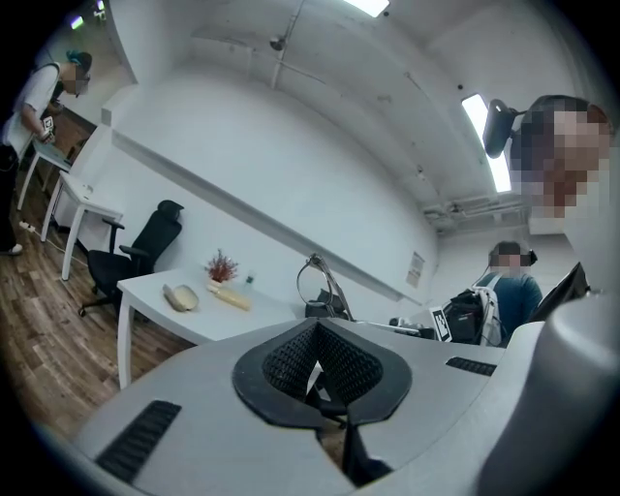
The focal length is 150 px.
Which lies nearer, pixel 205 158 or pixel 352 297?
pixel 205 158

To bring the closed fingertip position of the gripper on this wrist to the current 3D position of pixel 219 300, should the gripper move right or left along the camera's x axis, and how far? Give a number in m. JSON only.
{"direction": "left", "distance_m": 0.581}

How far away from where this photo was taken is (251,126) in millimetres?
1270

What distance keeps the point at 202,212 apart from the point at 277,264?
3.075 ft

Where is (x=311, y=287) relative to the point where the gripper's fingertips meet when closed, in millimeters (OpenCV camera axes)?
(-25, 409, 1531)

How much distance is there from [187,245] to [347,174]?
6.384ft

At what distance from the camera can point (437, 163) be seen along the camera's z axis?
1546mm

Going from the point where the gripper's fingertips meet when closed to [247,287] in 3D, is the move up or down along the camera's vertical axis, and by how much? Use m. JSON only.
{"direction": "down", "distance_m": 0.350}

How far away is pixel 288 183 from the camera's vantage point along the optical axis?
142.5 centimetres

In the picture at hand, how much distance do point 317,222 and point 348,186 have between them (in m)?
0.636

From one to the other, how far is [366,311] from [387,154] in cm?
225.4

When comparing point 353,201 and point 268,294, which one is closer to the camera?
point 268,294

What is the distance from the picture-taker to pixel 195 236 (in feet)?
3.965

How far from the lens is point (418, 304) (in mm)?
2333

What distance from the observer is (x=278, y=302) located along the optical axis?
54.84 inches

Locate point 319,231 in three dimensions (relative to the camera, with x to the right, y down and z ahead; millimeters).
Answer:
(66, -169, 1538)

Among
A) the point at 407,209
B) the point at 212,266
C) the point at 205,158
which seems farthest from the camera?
the point at 407,209

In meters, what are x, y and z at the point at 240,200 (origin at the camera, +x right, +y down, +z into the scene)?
(-0.674, -0.439, 1.253)

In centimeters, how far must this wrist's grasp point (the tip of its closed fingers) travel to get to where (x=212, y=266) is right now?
100.7

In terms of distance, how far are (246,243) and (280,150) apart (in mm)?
1054

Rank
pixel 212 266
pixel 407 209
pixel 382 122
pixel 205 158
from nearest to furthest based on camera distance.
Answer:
pixel 212 266
pixel 205 158
pixel 382 122
pixel 407 209

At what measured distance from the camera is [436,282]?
7.648 ft

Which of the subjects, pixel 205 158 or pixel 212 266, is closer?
pixel 212 266

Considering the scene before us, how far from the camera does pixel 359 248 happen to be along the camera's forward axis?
1730 millimetres

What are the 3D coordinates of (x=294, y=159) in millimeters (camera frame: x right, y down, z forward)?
(-196, -957, 1452)

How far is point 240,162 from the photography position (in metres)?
1.247

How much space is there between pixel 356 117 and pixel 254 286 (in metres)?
2.342
